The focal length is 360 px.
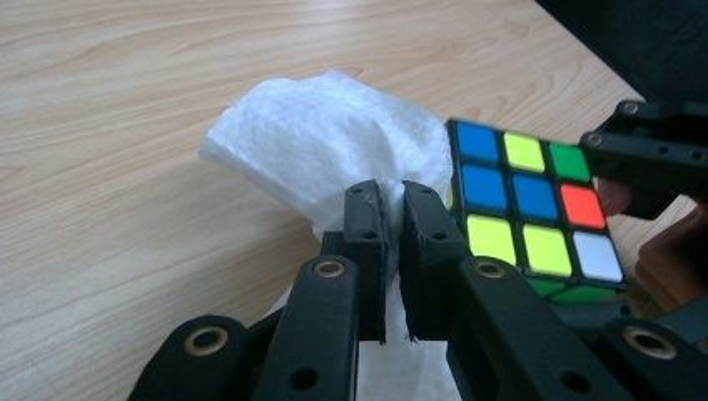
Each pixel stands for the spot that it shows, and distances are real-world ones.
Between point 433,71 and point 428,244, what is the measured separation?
0.231m

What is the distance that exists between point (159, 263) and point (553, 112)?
303 millimetres

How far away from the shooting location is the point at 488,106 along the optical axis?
27.3 cm

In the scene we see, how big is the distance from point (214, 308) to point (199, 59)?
144 mm

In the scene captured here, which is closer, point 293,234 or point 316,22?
point 293,234

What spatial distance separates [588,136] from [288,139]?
4.98 inches

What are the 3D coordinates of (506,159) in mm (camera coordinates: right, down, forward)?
(53, -14, 126)

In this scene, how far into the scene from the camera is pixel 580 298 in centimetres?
11.7

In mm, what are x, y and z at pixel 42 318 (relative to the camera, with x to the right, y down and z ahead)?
(-108, 41, 124)

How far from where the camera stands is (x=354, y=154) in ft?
0.341

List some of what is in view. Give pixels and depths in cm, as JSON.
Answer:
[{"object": "crumpled white wipe", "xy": [326, 151], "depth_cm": 10.3}, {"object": "cube", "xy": [530, 201], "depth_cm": 11.8}]

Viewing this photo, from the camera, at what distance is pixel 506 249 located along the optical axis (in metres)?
0.107

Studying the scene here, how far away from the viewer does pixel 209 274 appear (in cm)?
14.9

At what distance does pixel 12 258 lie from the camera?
131 millimetres

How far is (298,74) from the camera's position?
22.6 centimetres

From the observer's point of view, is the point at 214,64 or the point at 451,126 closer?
the point at 451,126

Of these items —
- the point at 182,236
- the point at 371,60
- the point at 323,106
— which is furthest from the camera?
the point at 371,60

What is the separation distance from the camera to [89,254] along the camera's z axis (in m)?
0.139
